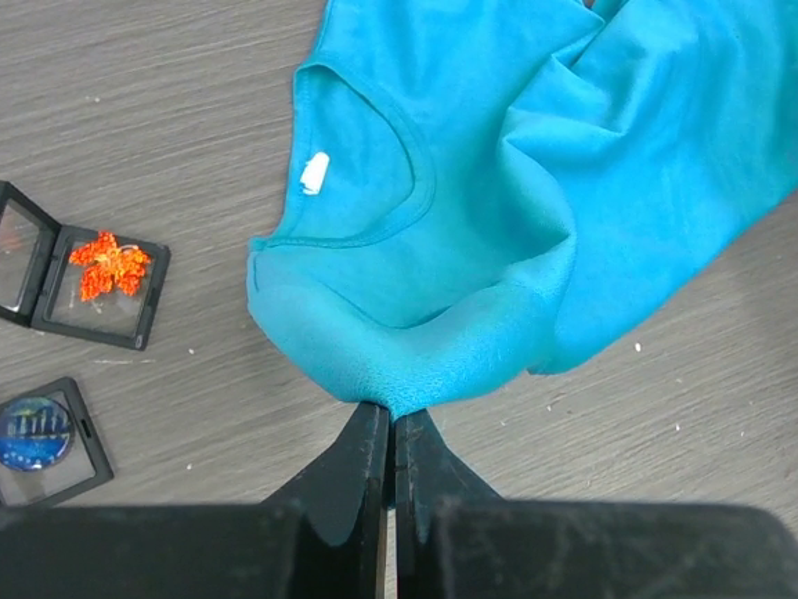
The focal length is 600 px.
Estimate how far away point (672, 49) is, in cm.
40.5
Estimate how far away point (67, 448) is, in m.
0.35
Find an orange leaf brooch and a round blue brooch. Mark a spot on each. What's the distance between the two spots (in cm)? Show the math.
Orange leaf brooch: at (108, 263), depth ≈ 37.0 cm
Round blue brooch: at (32, 432), depth ≈ 34.8 cm
Difference across the image ≈ 10.7 cm
Depth difference = 37.0 - 34.8 = 2.2 cm
Distance = √(difference across the image² + depth difference²) = √(10.7² + 2.2²) = 10.9 cm
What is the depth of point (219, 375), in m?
0.38
